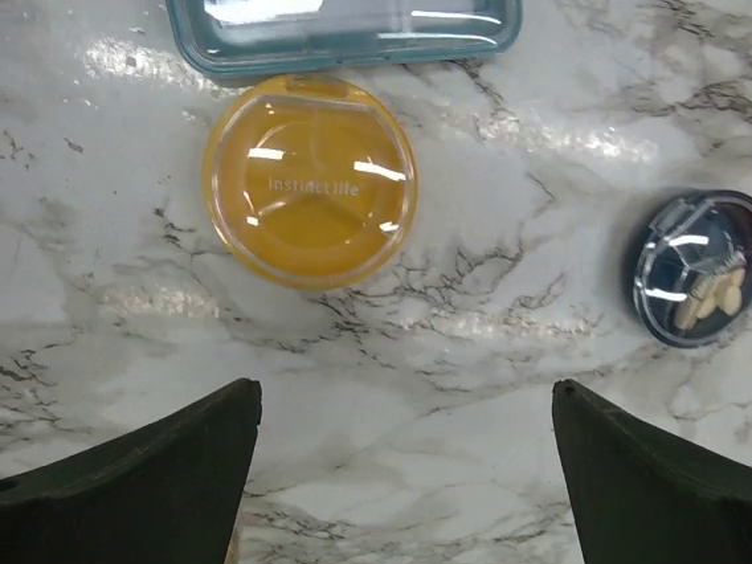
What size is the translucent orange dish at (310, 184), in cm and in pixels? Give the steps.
Real size ≈ 7.5 cm
Edge pixels: (204, 183), (416, 183)
Apparent size = 416 - 204 = 212 px
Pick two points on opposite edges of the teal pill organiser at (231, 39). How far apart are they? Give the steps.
Real size ≈ 11.1 cm
Edge pixels: (176, 39), (514, 39)
Apparent size = 514 - 176 = 338 px
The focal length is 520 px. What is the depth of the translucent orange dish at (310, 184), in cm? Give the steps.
Distance = focal length · real size / apparent size = 520 · 7.5 / 212 = 18.4 cm
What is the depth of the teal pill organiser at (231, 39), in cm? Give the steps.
Distance = focal length · real size / apparent size = 520 · 11.1 / 338 = 17.1 cm
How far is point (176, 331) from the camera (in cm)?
20.6
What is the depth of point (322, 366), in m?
0.227
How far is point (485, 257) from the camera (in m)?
0.228
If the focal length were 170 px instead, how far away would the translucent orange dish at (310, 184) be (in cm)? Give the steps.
Distance = focal length · real size / apparent size = 170 · 7.5 / 212 = 6.0 cm
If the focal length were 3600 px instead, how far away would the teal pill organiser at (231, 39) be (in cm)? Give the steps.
Distance = focal length · real size / apparent size = 3600 · 11.1 / 338 = 118.2 cm
